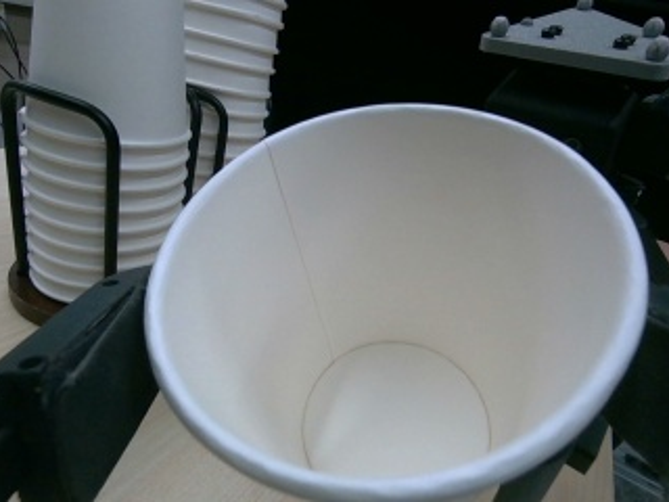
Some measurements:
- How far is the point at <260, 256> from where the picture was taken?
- about 11.5 cm
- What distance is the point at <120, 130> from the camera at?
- about 22.3 cm
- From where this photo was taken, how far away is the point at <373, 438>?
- about 13.1 cm
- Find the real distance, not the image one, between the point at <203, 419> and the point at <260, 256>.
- about 5.1 cm
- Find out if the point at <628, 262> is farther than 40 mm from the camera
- yes
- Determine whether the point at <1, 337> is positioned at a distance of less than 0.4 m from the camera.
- yes
